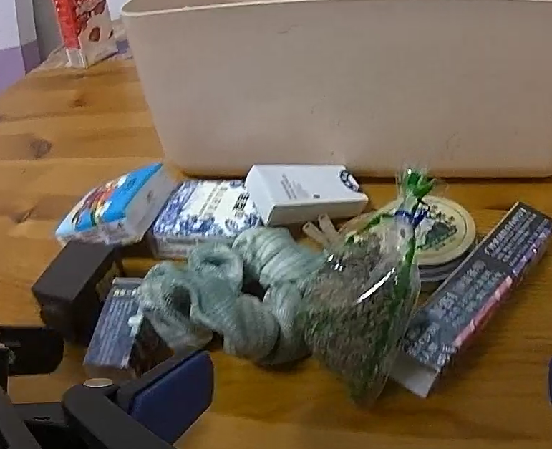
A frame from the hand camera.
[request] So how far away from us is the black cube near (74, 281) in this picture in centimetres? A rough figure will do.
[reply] roughly 25cm
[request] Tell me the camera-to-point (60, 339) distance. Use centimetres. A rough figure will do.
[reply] roughly 21cm
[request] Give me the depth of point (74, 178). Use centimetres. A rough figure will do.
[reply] roughly 39cm
